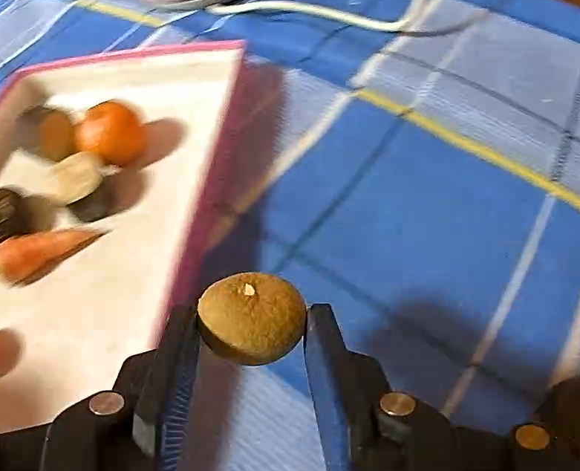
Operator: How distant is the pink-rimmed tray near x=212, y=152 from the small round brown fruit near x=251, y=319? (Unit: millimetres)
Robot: approx. 118 millimetres
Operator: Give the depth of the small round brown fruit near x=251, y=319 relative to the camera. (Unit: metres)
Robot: approx. 0.115 metres
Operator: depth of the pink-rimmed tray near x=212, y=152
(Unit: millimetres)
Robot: approx. 212 millimetres
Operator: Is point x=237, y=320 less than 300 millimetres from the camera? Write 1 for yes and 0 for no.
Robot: 1
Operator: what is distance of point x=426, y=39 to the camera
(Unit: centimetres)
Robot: approx. 29.3 centimetres
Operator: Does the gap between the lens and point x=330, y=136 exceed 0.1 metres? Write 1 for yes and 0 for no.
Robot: 1
